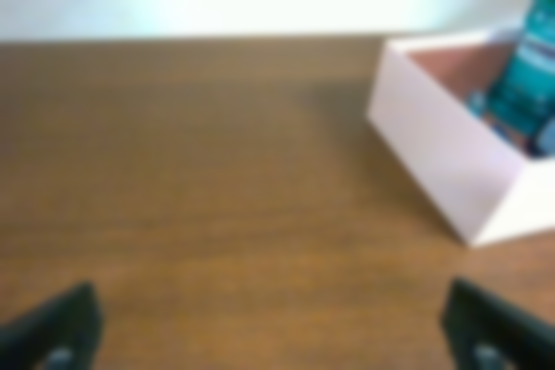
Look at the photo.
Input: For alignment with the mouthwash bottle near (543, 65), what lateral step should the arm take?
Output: Right by 10.7 inches.
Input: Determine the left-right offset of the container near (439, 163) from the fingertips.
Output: Right by 5.6 inches.
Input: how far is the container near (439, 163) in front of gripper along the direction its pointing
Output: ~8.1 inches.
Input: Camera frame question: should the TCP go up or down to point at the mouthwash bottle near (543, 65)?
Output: Up.
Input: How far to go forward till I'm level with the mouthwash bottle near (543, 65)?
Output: ~11.7 inches.
